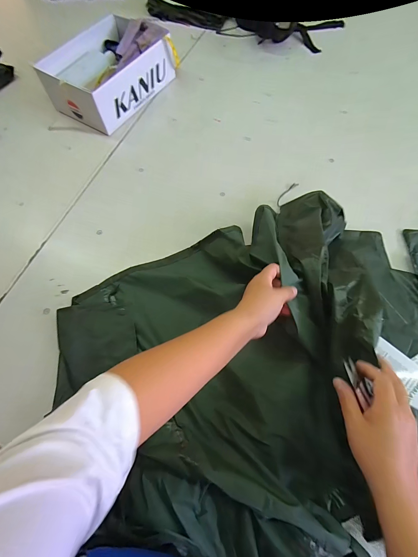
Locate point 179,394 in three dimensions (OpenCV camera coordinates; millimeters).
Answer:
(-35, 137, 303)

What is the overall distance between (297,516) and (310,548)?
0.044m

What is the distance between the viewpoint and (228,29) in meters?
1.028

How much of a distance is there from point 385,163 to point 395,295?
0.419 m

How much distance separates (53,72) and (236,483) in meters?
1.124

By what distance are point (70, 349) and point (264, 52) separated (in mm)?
1171

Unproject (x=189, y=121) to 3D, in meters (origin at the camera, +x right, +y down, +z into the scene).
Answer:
(-0.063, -0.500, 0.817)

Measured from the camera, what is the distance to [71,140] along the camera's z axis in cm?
80.2

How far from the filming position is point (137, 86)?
2.609ft

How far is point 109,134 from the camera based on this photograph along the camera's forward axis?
791 millimetres

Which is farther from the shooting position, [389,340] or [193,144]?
[193,144]

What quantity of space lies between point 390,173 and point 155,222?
65.6 centimetres

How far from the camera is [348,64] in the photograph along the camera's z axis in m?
0.913

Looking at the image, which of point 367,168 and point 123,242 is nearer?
point 123,242

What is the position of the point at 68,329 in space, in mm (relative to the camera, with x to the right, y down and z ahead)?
(-279, 102, 509)

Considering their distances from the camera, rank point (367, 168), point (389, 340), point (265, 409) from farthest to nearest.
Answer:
1. point (367, 168)
2. point (389, 340)
3. point (265, 409)

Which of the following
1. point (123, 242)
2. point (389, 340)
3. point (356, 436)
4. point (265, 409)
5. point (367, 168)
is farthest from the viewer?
point (367, 168)

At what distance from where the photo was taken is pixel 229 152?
745 mm

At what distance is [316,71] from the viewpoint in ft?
2.998

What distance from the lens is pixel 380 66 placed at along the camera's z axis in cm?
88.3

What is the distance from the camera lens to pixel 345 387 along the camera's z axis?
32.7 cm

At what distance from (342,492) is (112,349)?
0.475 m

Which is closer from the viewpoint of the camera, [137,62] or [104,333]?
[104,333]
